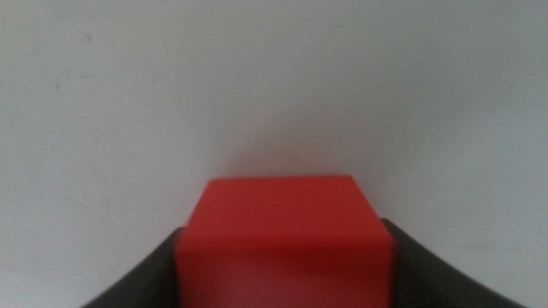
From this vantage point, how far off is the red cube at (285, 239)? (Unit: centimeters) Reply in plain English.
The z-distance from the camera to the red cube at (285, 239) is 10.0 cm.
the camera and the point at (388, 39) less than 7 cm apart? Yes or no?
No.
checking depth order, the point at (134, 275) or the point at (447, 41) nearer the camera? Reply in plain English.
Out of the point at (134, 275) and the point at (447, 41), closest to the camera is the point at (134, 275).
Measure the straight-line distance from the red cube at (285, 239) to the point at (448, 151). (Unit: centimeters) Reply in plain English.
The distance of the red cube at (285, 239) from the point at (448, 151) is about 7.8 cm.
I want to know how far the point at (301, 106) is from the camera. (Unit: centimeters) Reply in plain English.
Measured from the camera, the point at (301, 106) is 14.0 cm away.
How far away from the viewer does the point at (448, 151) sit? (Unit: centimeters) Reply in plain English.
Looking through the camera, the point at (448, 151) is about 14.3 cm away.
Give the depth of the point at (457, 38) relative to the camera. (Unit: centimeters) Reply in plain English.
Seen from the camera, the point at (457, 38) lies at a depth of 13.5 cm.
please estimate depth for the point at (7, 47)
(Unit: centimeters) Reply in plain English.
From where the picture was taken, the point at (7, 47) is about 13.7 cm away.
